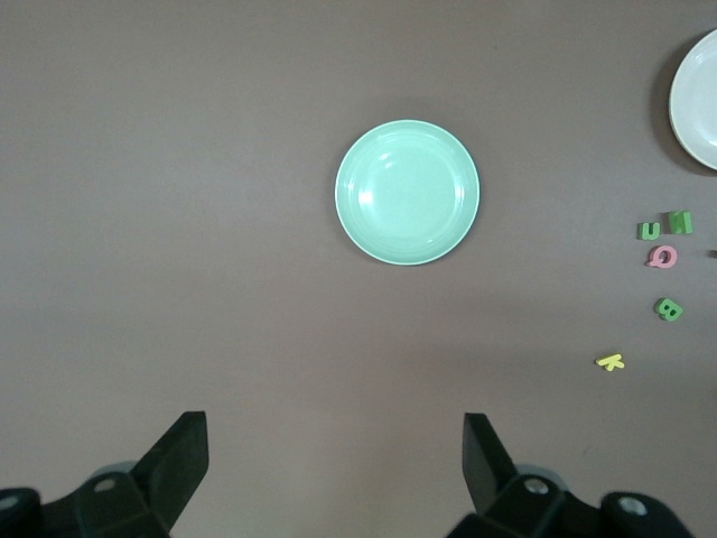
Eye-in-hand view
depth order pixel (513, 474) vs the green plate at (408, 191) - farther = green plate at (408, 191)
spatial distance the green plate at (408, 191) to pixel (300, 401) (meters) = 0.355
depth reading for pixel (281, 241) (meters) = 0.642
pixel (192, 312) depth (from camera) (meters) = 0.659
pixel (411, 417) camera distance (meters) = 0.659
